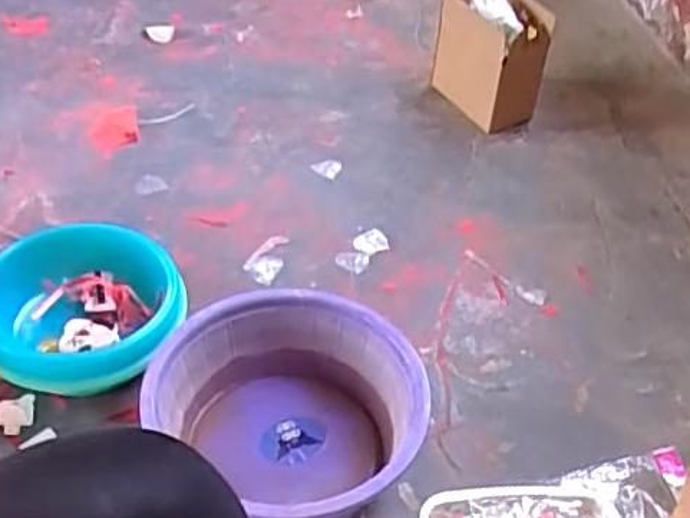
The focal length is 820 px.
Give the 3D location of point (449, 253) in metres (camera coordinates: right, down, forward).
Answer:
(0.150, -0.008, 1.181)

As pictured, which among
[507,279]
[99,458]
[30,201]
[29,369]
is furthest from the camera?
[30,201]

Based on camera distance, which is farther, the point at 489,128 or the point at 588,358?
the point at 489,128

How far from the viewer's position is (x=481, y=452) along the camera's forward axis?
943mm

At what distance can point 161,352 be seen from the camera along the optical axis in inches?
35.82

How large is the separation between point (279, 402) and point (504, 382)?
283 mm

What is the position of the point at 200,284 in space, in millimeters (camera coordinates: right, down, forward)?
(-204, 36, 1146)

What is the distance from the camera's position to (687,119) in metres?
1.469

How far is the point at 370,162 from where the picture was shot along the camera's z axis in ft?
4.315

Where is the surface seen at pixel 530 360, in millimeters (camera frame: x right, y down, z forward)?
(235, 130, 1049)

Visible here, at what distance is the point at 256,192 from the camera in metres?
1.258

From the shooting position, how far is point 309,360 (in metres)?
0.978

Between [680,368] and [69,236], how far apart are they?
2.599 ft

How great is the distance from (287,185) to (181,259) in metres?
0.214

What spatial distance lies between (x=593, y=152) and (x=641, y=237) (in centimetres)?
18.6

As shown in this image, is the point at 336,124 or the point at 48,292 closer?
the point at 48,292

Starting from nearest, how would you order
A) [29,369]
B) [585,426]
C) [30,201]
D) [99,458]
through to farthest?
1. [99,458]
2. [29,369]
3. [585,426]
4. [30,201]

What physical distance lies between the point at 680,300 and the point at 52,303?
0.841m

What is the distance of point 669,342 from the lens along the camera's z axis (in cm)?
108.1

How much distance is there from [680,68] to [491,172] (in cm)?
49.4

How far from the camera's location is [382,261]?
1.162m

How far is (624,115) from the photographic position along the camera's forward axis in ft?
4.814

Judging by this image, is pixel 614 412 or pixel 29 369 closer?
pixel 29 369
